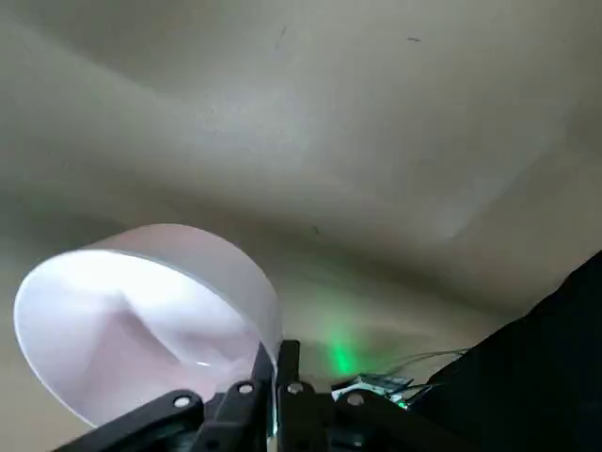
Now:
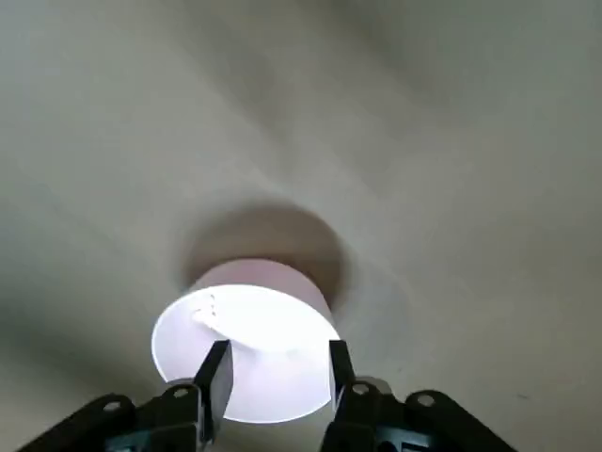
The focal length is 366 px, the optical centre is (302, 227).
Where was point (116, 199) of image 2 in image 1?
out of view
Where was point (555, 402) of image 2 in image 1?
[444, 39]
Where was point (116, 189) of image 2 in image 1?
out of view
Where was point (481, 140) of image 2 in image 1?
out of view
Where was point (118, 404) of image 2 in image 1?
on the gripper
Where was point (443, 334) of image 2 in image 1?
out of view
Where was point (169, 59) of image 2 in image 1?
out of view
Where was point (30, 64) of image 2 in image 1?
out of view
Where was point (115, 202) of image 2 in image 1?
out of view
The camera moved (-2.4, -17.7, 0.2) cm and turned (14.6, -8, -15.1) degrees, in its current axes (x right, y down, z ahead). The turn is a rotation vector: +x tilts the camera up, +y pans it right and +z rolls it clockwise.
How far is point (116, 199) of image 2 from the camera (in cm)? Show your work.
Match in image 1: out of view, so can't triangulate
Depth by eye ≈ 21.9 cm
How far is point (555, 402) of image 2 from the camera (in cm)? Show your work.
Match in image 1: (444, 39)
Lens distortion: small
Corrected for the turn = (444, 39) rotated by (-14.6, 8, 15.1) degrees = (525, 183)
Disparity in y = 183 - 402 = -219 px
Pixels from centre = 183 - 227 = -44 px
Depth = (focal length · move down - pixels from centre · move ahead) / disparity = (366 · (-17.7) - (-44) · 0.2) / (-219) = (-6478.2 - (-8.8)) / (-219) = -6469.4 / (-219) = 29.5 cm
